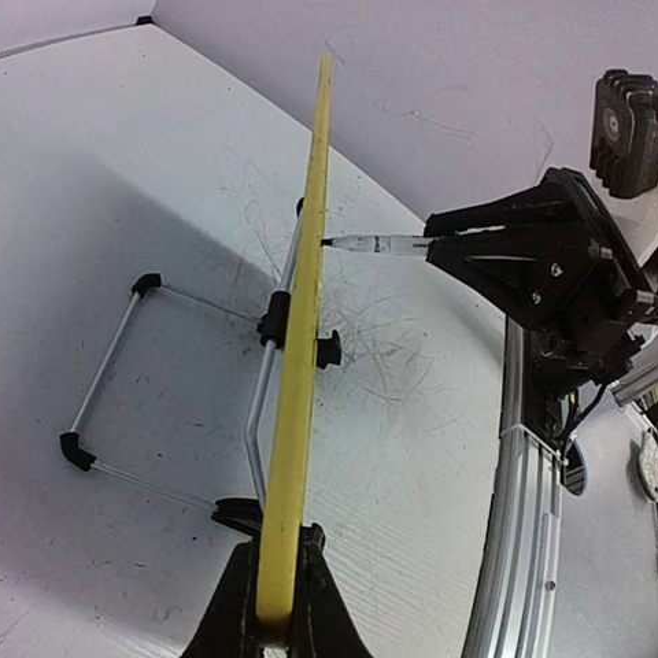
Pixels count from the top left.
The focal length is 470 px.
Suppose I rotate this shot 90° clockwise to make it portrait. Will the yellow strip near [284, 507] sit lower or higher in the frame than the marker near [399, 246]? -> higher
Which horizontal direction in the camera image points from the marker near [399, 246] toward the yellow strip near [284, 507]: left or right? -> left
